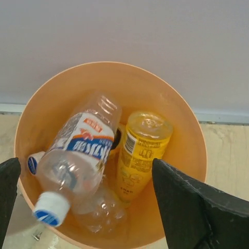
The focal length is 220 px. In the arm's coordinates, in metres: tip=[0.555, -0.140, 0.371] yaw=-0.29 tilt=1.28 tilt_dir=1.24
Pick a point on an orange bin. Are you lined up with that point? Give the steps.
Orange bin: at (154, 93)
Going straight down, the gripper lands at: (78, 186)
Offset right in the picture ≈ 0.109 m
Offset up in the picture ≈ 0.140 m
Picture right, in the arm's axes = (cos(yaw), sin(yaw)) = (cos(-0.29), sin(-0.29)) = (0.958, -0.286)
Picture up, in the arm's axes = (-sin(yaw), cos(yaw)) = (0.286, 0.958)
Move = offset right × picture right + offset up × picture up = 0.109 × (0.958, -0.286) + 0.140 × (0.286, 0.958) = (0.144, 0.103) m
New position = tip + move = (0.555, -0.140) + (0.144, 0.103) = (0.699, -0.037) m
Length of the move = √(0.144² + 0.103²) = 0.177 m
Lined up (within 0.02 m)? 0.177 ≥ 0.02, so no
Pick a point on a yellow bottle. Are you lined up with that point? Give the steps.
Yellow bottle: at (139, 155)
Going straight down, the gripper lands at: (78, 186)
Offset right in the picture ≈ 0.092 m
Offset up in the picture ≈ 0.060 m
Picture right, in the arm's axes = (cos(yaw), sin(yaw)) = (cos(-0.29), sin(-0.29)) = (0.958, -0.286)
Picture up, in the arm's axes = (-sin(yaw), cos(yaw)) = (0.286, 0.958)
Move = offset right × picture right + offset up × picture up = 0.092 × (0.958, -0.286) + 0.060 × (0.286, 0.958) = (0.105, 0.031) m
New position = tip + move = (0.555, -0.140) + (0.105, 0.031) = (0.660, -0.109) m
Length of the move = √(0.105² + 0.031²) = 0.109 m
Lined up (within 0.02 m)? 0.109 ≥ 0.02, so no
